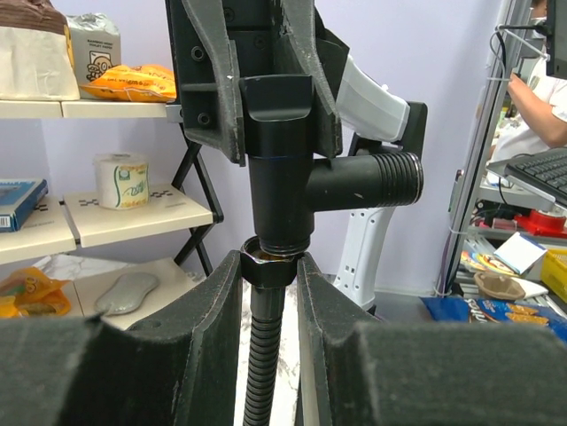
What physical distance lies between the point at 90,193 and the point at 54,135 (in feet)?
0.824

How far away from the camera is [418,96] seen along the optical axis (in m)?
0.744

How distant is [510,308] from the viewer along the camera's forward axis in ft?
2.551

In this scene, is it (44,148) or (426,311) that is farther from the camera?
(44,148)

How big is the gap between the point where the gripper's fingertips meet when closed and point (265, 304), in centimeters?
2.0

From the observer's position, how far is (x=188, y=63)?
0.542ft

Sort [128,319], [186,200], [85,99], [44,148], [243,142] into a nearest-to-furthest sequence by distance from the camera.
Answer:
1. [243,142]
2. [85,99]
3. [128,319]
4. [186,200]
5. [44,148]

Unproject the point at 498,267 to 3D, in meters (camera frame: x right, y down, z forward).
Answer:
(0.621, 0.147, 1.005)

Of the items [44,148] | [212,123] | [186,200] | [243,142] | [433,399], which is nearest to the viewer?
[433,399]

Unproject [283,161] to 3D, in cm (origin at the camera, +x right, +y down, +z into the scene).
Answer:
(-0.1, -1.9, 11.7)

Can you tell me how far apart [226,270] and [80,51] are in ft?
2.010

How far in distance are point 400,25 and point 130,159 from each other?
23.87 inches

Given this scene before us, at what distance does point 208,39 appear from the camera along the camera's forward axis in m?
0.129

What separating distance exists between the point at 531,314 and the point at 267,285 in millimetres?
844

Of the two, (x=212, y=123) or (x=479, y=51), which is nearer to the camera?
(x=212, y=123)

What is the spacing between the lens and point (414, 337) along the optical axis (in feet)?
0.110

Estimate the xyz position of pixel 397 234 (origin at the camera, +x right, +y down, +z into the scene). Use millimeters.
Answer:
(276, 43, 859)

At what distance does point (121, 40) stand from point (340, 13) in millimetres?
475

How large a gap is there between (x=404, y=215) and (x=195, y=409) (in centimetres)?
83.2

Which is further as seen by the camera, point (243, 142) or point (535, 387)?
point (243, 142)

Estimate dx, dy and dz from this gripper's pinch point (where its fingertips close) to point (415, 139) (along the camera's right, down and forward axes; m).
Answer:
(0.179, -0.122, 0.313)

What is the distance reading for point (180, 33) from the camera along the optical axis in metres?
0.161

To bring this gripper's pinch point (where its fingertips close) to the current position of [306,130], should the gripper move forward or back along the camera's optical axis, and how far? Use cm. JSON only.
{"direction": "back", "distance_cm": 3.3}

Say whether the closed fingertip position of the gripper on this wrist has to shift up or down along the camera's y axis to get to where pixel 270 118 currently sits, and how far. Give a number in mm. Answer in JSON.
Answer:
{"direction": "up", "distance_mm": 51}

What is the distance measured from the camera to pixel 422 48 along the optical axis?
2.336 feet

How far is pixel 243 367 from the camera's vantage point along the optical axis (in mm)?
621

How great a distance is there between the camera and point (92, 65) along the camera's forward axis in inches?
22.73
